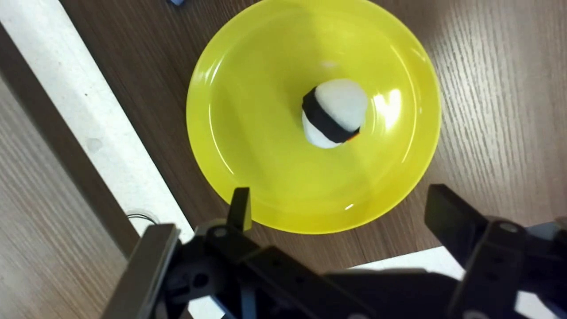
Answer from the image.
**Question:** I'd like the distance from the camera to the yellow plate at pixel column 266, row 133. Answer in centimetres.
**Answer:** 26.7 centimetres

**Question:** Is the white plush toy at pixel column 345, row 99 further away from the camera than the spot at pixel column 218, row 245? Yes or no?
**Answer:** yes

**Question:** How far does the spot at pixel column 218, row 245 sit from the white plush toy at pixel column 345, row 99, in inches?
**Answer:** 6.3 inches

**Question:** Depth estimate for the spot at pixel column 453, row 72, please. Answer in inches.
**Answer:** 9.1 inches

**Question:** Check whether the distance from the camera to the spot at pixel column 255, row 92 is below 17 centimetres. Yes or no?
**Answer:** no

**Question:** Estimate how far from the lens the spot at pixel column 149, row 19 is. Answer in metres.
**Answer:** 0.248 metres

